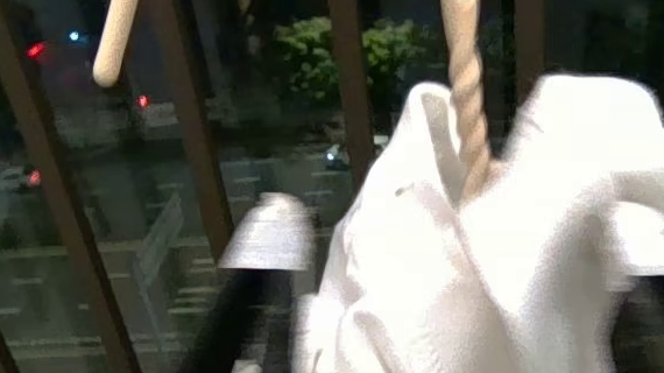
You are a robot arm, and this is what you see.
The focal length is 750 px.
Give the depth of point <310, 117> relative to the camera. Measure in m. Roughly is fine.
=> 0.62
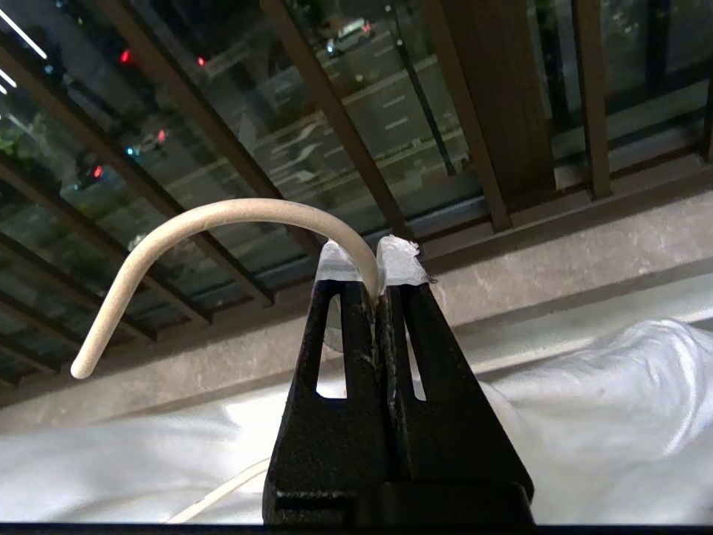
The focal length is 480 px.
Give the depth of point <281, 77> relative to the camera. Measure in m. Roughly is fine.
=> 0.53
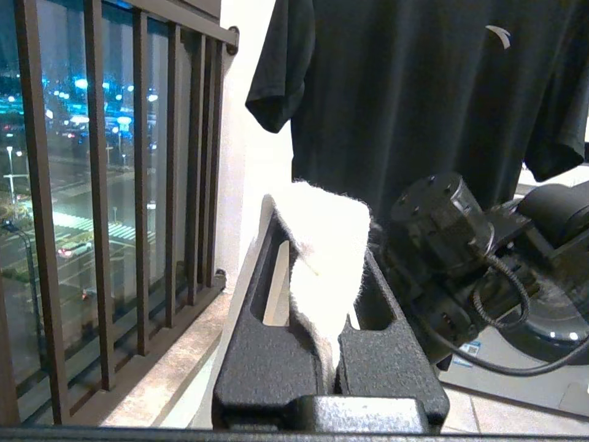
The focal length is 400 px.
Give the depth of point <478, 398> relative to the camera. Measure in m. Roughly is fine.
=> 1.40
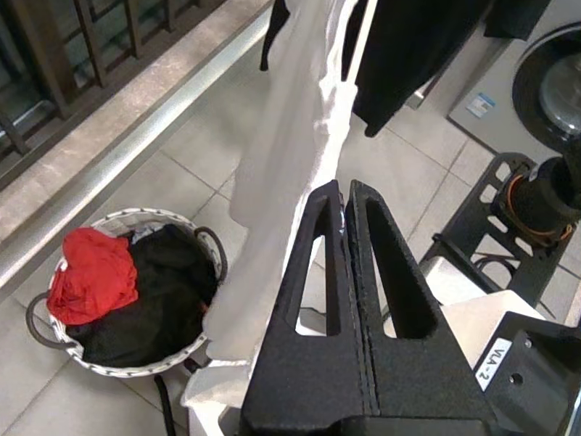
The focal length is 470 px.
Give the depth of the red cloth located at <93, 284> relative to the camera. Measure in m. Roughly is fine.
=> 0.99
